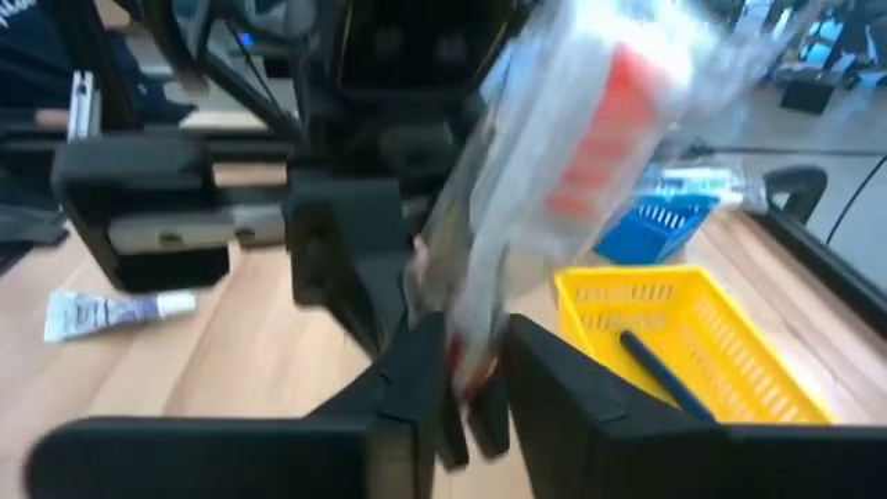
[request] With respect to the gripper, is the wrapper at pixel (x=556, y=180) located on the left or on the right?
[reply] That's right.
